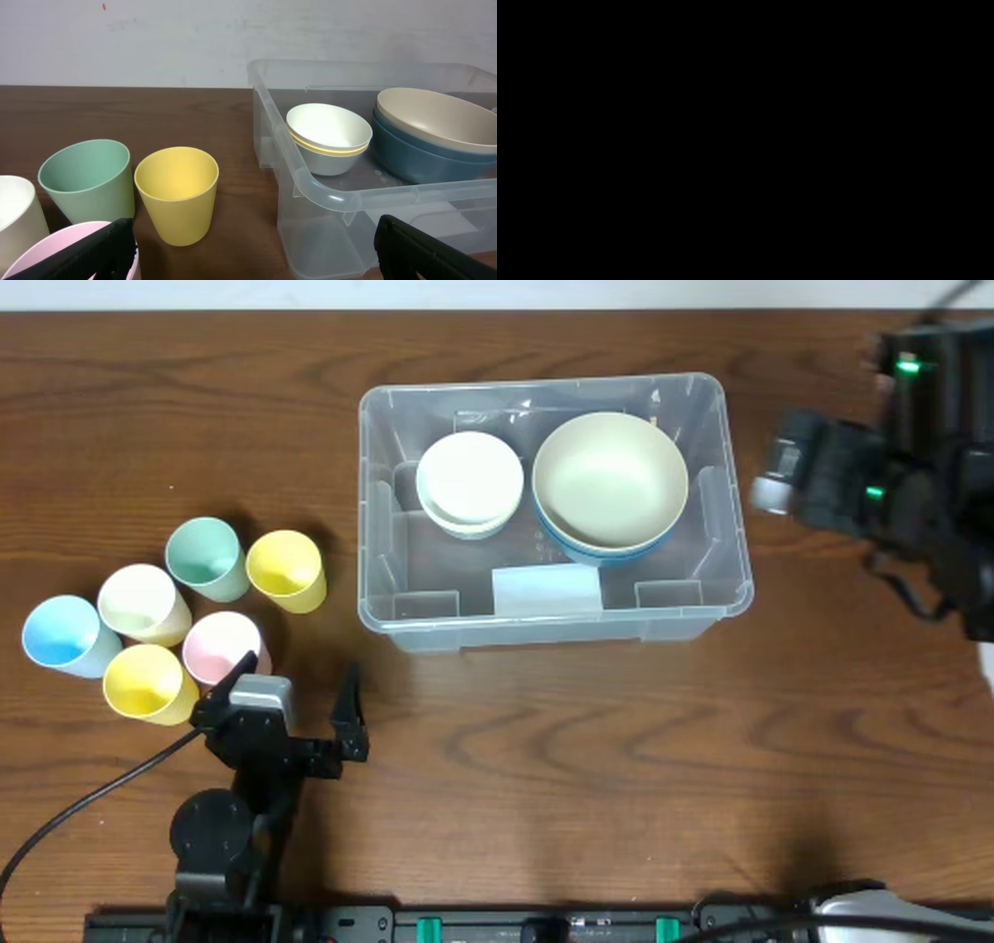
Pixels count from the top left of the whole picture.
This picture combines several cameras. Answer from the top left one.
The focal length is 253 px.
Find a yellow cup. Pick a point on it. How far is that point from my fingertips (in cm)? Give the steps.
Where the fingertips would meet: at (247, 230), depth ≈ 9.5 cm
Yellow cup: at (177, 193), depth ≈ 28.3 cm
Ahead = object depth - fingertip depth = 28.3 - 9.5 = 18.8 cm
Right of the fingertips ≈ -8.1 cm
Down from the fingertips ≈ 2.5 cm
Total distance = √(ahead² + right² + down²) = √(18.8² + (-8.1)² + 2.5²) = 20.6 cm
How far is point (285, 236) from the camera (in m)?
0.255
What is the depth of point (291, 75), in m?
0.375
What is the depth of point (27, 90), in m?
0.534
